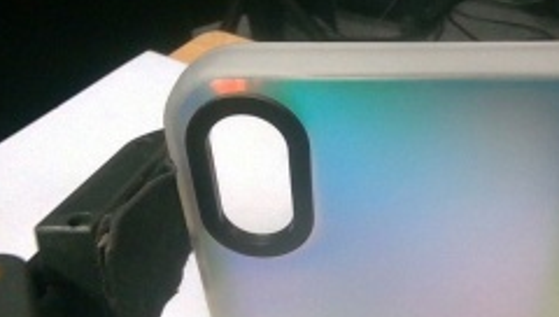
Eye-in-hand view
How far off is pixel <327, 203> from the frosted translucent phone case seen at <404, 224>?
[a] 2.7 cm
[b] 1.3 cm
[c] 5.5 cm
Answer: [b] 1.3 cm
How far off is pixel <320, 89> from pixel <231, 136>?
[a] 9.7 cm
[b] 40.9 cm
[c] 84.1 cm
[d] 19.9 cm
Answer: [b] 40.9 cm
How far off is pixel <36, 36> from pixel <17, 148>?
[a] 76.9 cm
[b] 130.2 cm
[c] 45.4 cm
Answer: [a] 76.9 cm
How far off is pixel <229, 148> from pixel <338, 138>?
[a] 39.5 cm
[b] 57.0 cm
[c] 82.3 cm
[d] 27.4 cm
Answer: [a] 39.5 cm
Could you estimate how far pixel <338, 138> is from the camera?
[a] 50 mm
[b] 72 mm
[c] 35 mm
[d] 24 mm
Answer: [b] 72 mm
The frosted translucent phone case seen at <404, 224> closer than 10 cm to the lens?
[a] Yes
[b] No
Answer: [a] Yes
